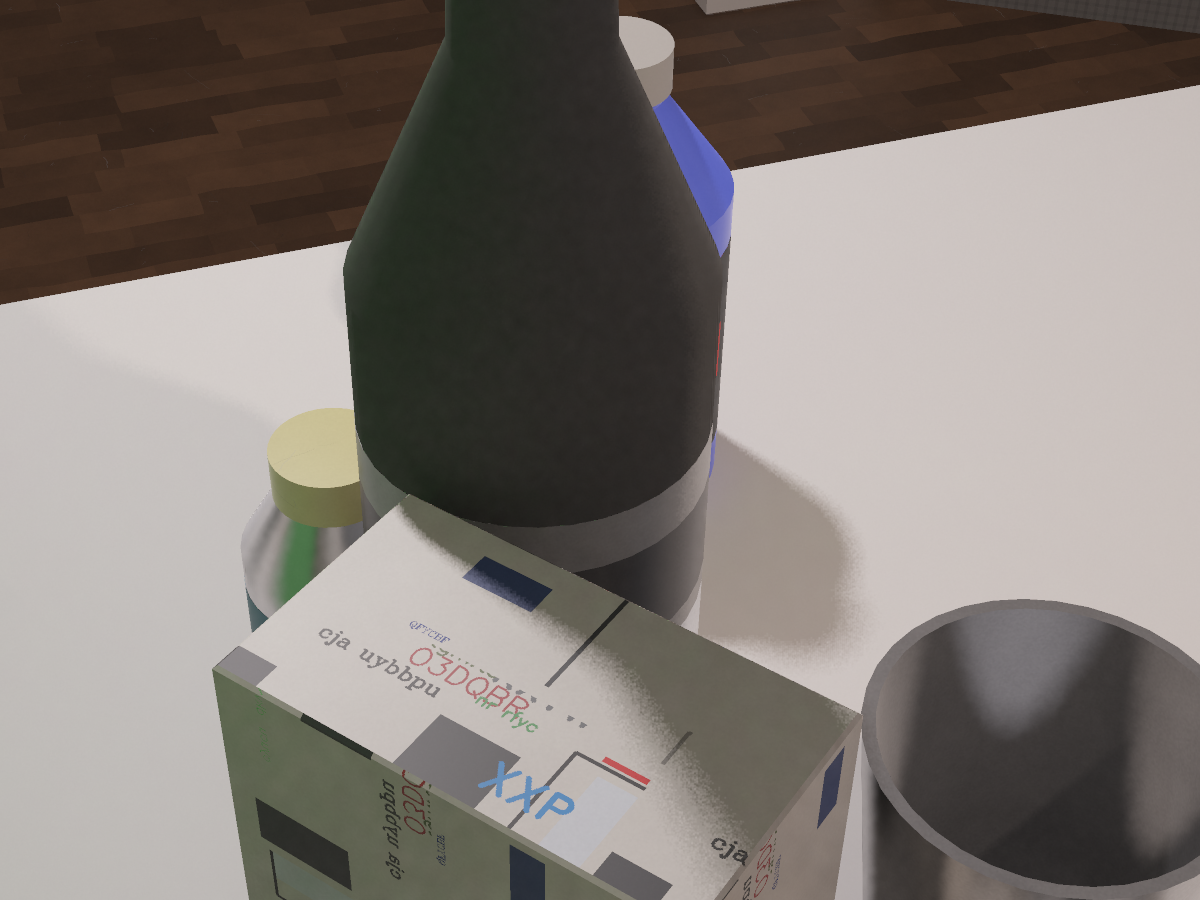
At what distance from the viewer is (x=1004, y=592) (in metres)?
0.595

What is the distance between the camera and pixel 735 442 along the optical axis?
645 millimetres

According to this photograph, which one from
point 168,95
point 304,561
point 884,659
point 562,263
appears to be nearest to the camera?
point 562,263

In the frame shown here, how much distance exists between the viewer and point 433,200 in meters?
0.366

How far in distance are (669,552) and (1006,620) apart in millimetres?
78

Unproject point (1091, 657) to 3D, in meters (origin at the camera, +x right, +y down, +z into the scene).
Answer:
(0.108, 0.046, 0.437)

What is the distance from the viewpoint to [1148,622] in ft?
1.923

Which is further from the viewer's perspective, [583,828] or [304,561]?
[304,561]

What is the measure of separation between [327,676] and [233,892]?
17.8 centimetres

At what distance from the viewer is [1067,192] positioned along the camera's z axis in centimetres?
75.9

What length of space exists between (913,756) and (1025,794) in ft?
0.117

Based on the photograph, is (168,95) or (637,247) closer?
(637,247)

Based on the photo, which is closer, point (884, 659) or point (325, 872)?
point (325, 872)

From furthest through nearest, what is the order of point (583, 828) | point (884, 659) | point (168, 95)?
point (168, 95) → point (884, 659) → point (583, 828)

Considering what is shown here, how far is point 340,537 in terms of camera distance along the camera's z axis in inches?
19.04

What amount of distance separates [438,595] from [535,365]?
46 mm

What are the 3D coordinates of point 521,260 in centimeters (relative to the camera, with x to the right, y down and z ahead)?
(-1.4, -3.5, 36.3)

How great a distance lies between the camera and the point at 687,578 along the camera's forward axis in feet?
1.412

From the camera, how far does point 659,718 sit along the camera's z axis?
34.6cm

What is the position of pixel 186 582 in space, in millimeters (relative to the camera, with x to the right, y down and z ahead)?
(-123, 39, 592)

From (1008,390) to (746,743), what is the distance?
1.154 feet

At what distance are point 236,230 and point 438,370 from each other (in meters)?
1.861

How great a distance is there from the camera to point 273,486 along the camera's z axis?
48.4 cm
